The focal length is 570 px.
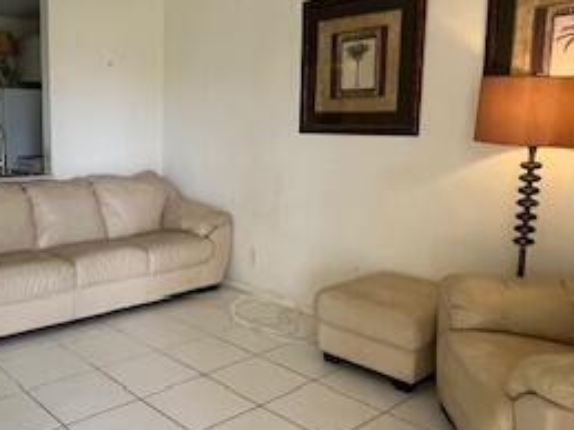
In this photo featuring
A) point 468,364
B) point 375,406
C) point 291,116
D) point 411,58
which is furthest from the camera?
point 291,116

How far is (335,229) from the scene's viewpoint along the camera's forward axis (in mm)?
3841

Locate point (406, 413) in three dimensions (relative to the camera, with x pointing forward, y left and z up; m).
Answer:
(2.78, -0.51, -0.91)

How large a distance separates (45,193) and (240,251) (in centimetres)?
154

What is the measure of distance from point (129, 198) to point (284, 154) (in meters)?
1.21

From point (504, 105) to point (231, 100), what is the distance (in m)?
2.22

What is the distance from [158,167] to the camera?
16.3 ft

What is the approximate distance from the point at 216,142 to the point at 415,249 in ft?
5.93

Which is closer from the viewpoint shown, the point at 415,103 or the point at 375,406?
the point at 375,406

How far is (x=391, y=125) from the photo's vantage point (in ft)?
11.5

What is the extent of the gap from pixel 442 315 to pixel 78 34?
327 centimetres

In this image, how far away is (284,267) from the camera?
13.6 feet

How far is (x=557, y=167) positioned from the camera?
9.72 feet

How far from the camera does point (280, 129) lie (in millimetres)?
4059

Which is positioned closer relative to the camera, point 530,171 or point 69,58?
point 530,171

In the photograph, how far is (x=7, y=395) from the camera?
2.52 meters

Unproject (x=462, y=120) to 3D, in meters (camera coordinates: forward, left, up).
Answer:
(3.24, -0.88, 0.50)

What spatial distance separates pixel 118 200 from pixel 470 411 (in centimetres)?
280

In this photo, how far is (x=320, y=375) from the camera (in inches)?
121

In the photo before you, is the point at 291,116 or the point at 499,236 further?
the point at 291,116

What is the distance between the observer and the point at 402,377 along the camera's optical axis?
2918 millimetres

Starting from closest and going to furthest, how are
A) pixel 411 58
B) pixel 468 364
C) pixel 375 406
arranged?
pixel 468 364 → pixel 375 406 → pixel 411 58

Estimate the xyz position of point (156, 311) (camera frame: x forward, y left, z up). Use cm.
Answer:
(384, 93, -66)
